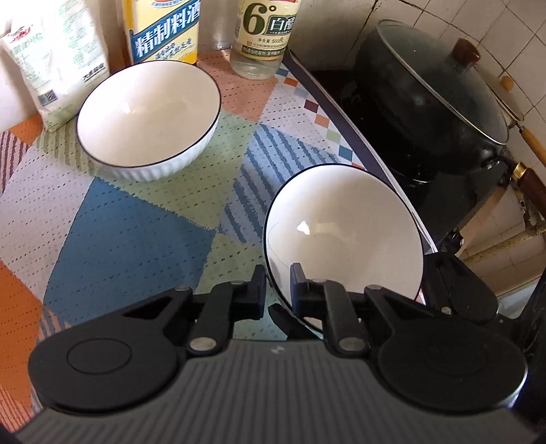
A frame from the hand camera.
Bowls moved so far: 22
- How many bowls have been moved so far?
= So far, 22 bowls have been moved.
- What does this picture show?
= A black gripper is at a white bowl with a dark rim, with another white bowl on a patterned cloth and a dark lidded pan nearby.
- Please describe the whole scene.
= Two white bowls with dark rims are on a colourful patchwork-patterned surface, and a black gripper reaches in from the bottom of the view to one of them. Packages and a bottle stand along the far edge. A dark pan with a glass lid sits at the right in front of light tiles.
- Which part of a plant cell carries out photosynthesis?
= The chloroplast
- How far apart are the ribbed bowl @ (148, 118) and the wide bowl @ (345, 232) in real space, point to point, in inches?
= 7.6
